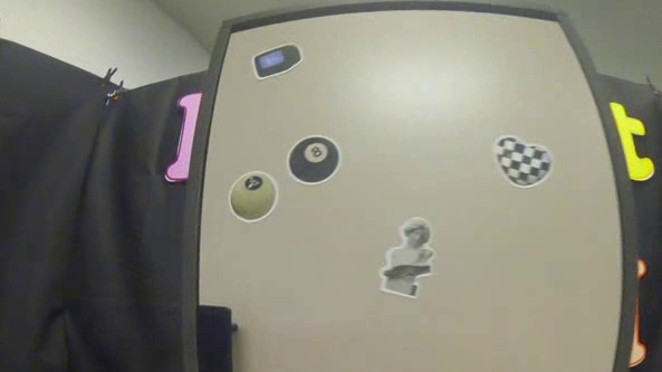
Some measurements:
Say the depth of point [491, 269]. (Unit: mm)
240

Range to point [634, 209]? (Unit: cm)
22.6

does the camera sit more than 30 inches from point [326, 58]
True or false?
false

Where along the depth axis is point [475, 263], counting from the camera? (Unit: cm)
24.5

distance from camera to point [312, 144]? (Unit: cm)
30.8

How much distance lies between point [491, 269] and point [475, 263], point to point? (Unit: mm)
14

